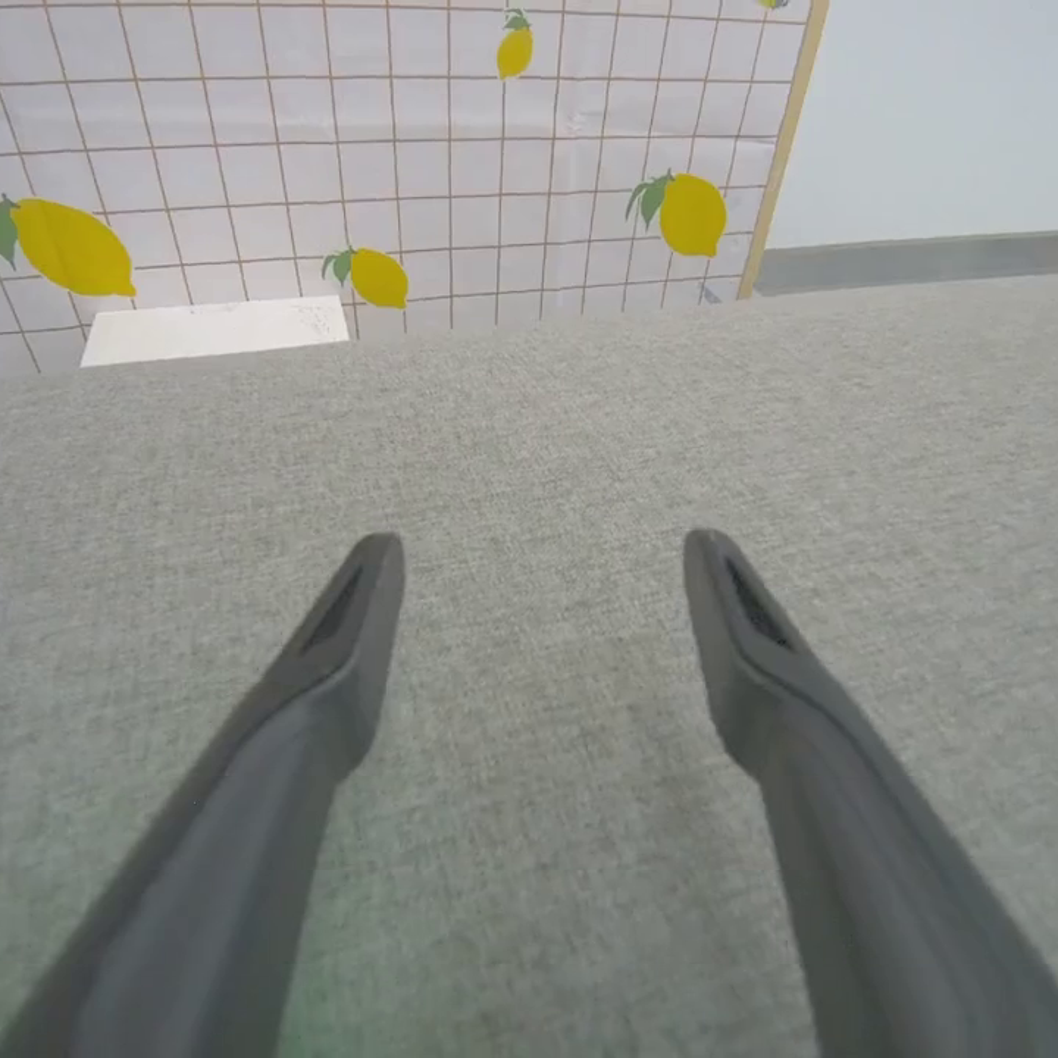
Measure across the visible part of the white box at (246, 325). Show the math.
Actual span ~ 20.8 cm
Edge pixels: (88, 340), (344, 316)
Span in pixels = sqrt((344 - 88)**2 + (340 - 316)**2) = 257 px
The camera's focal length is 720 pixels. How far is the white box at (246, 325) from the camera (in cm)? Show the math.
Distance = focal length * actual span / span in pixels = 720 * 20.8 / 257 = 58.3 cm
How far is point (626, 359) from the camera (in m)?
0.211
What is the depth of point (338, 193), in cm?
60.5
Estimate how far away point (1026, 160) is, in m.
0.998
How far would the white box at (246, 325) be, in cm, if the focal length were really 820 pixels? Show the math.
Distance = focal length * actual span / span in pixels = 820 * 20.8 / 257 = 66.4 cm
